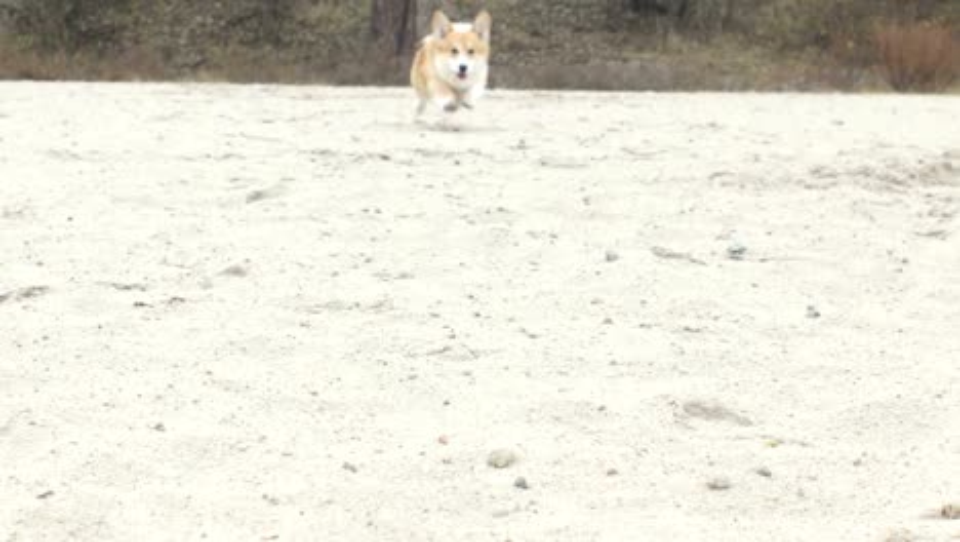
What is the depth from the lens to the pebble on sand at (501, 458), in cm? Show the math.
Edges: (486, 458), (517, 458)
True span across the line of sight ~ 7.7 cm
Span in pixels = 517 - 486 = 31 px
Focal length ~ 1500 px
Depth = focal length * true span / span in pixels = 1500 * 7.7 / 31 = 372.6 cm
